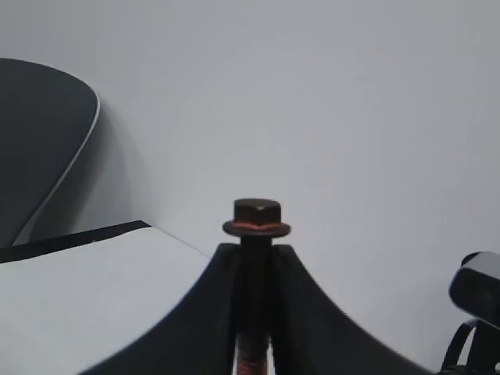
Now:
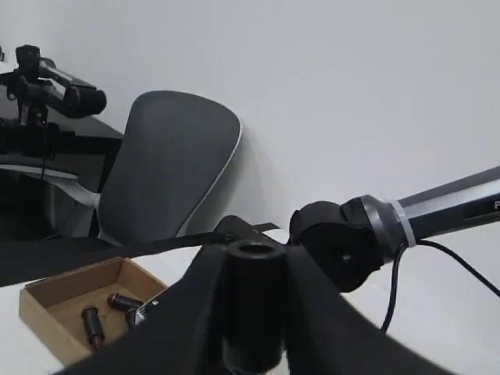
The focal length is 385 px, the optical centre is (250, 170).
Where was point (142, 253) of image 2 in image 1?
out of view
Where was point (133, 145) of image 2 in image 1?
out of view
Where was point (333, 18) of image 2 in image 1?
out of view
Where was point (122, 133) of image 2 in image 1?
out of view
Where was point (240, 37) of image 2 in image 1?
out of view
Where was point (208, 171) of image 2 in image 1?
[55, 157]
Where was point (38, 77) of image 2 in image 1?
out of view
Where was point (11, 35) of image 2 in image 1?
out of view
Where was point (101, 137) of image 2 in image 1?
out of view
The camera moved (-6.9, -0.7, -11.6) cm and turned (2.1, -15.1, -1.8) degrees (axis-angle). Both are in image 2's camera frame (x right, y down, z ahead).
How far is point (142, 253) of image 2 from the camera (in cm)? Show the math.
Same point in image 1: out of view, so can't triangulate
Depth: about 66.9 cm
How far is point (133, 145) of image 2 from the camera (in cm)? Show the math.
Same point in image 1: out of view, so can't triangulate
Depth: about 118.9 cm
